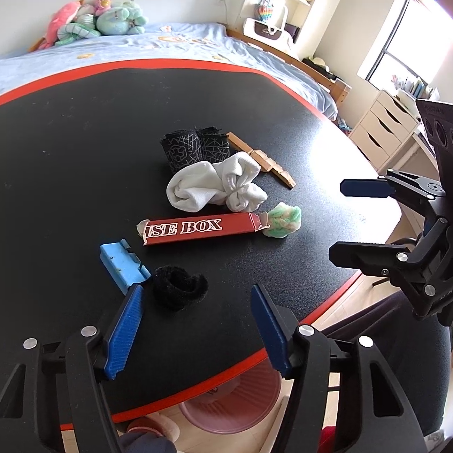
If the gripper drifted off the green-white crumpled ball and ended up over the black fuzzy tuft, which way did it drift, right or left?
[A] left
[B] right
[A] left
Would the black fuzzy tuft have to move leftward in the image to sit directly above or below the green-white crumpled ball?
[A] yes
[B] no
[B] no
